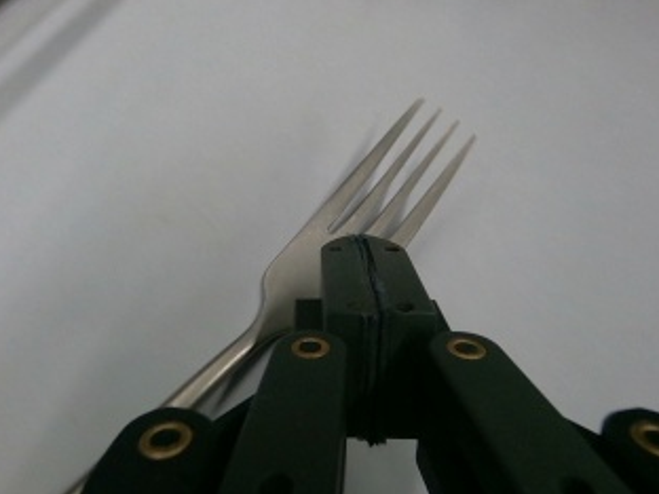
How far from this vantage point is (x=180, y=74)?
0.477 ft

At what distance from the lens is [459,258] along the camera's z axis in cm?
12.4

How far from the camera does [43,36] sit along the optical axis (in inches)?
5.78

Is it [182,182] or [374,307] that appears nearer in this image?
[374,307]

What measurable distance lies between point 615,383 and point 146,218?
0.407 ft

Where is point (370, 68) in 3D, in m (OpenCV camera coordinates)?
(0.014, -0.061, 0.156)

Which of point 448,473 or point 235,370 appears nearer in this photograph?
point 448,473

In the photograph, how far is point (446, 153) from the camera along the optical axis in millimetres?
141

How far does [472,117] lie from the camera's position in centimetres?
14.9

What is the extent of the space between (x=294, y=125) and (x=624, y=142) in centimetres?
10.8

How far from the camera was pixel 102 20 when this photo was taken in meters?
0.154

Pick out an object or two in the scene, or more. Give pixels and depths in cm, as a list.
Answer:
- fork (368,203): 12.3 cm

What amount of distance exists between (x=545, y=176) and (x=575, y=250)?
0.026 metres

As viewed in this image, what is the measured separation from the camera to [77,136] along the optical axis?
130 millimetres

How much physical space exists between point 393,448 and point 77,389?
0.068m

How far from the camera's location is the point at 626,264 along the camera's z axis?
128 mm

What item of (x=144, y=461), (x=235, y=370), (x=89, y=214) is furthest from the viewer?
(x=89, y=214)

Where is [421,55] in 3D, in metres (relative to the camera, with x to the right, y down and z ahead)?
(0.032, -0.067, 0.162)
